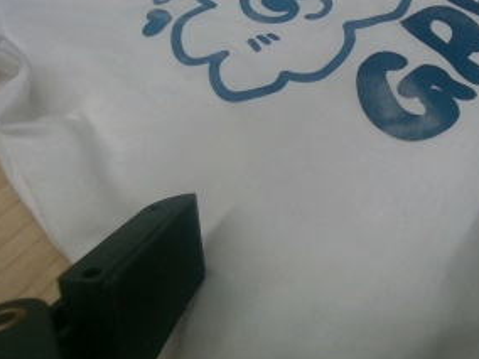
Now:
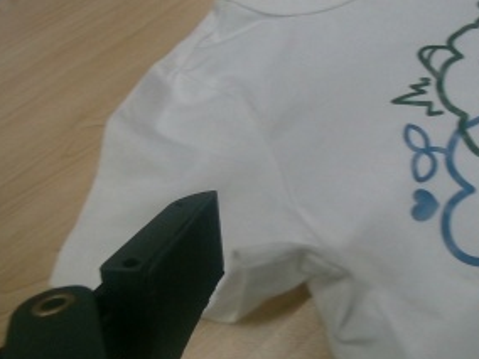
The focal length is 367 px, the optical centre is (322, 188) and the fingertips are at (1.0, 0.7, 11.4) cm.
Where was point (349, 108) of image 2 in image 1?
out of view
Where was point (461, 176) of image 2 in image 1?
out of view
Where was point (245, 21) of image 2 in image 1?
out of view
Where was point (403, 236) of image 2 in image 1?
[127, 50]
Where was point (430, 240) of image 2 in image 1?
[157, 49]
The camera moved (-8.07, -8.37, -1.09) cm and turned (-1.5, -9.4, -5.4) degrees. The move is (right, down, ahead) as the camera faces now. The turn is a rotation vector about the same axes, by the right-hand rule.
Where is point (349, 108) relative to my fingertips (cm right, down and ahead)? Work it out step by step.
Same point in image 1: out of view, so can't triangulate
Depth by eye ≈ 19.4 cm
Right of the camera = (x - centre x) × depth / focal length = (349 - 322) × 19.4 / 367 = 1.4 cm
Down from the camera = (y - centre y) × depth / focal length = (108 - 188) × 19.4 / 367 = -4.2 cm
Offset = (right, down, depth) - fingertips = (1.4, -4.2, 19.4) - (1.0, 0.7, 11.4) = (0.4, -4.9, 8.0) cm
Is that point where the fingertips would close? no
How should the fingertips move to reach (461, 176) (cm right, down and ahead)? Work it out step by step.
Same point in image 1: out of view, so can't triangulate
Depth by eye ≈ 16.9 cm
Right of the camera = (x - centre x) × depth / focal length = (461 - 322) × 16.9 / 367 = 6.4 cm
Down from the camera = (y - centre y) × depth / focal length = (176 - 188) × 16.9 / 367 = -0.6 cm
Offset = (right, down, depth) - fingertips = (6.4, -0.6, 16.9) - (1.0, 0.7, 11.4) = (5.4, -1.3, 5.5) cm
Is that point where the fingertips would close? no
